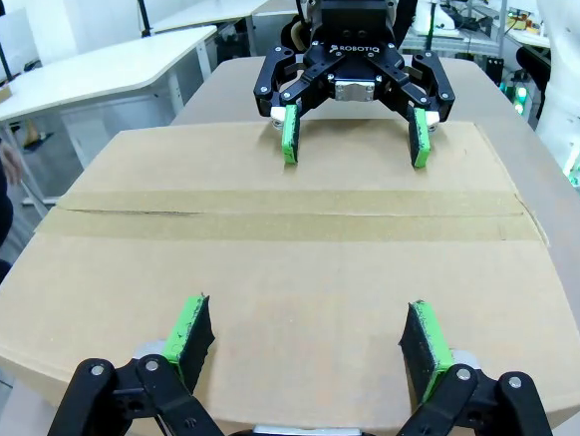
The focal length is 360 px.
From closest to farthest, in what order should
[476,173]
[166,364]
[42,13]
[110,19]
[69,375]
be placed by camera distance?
[166,364], [69,375], [476,173], [42,13], [110,19]

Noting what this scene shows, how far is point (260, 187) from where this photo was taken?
0.772 ft

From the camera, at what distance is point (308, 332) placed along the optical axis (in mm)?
152

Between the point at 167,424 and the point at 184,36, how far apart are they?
1323 mm

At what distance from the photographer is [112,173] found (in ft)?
0.888

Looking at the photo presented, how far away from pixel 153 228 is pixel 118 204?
0.048 metres

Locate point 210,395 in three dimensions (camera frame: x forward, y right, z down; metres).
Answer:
(0.133, -0.032, 0.072)

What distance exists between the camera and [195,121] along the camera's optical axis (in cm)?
57.2

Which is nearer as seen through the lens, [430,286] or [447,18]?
[430,286]

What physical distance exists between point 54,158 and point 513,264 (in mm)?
2685

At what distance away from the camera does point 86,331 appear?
0.158 m

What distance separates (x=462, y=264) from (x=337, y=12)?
19.9 cm

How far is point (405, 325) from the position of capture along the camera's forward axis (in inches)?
5.84

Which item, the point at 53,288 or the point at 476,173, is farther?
the point at 476,173

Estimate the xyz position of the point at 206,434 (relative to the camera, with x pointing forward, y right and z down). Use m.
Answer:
(0.073, -0.019, 0.051)

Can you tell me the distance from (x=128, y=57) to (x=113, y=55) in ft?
0.507

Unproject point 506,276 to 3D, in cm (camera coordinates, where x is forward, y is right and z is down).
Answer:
(15.9, 11.0, 3.0)

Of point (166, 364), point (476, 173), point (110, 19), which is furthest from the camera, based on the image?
point (110, 19)

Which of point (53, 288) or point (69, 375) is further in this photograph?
point (53, 288)

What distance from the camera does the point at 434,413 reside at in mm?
78

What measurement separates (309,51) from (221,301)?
0.210 metres

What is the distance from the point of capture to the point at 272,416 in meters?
0.125

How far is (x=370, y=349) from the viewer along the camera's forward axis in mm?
142
